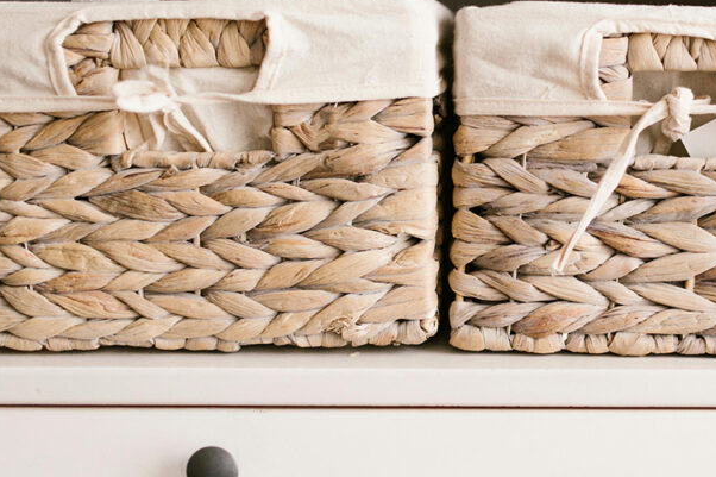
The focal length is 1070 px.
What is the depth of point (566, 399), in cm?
64.1
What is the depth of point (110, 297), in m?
0.654
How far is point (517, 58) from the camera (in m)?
0.637
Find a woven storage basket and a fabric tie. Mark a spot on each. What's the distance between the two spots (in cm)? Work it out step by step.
Woven storage basket: pixel (684, 211), depth ≈ 64.2 cm
Fabric tie: pixel (626, 155), depth ≈ 63.1 cm
Gap across the image ≈ 4.9 cm
Depth gap = 64.2 − 63.1 = 1.1 cm
Total distance = √(gap across the image² + depth gap²) = √(4.9² + 1.1²) = 5.0 cm
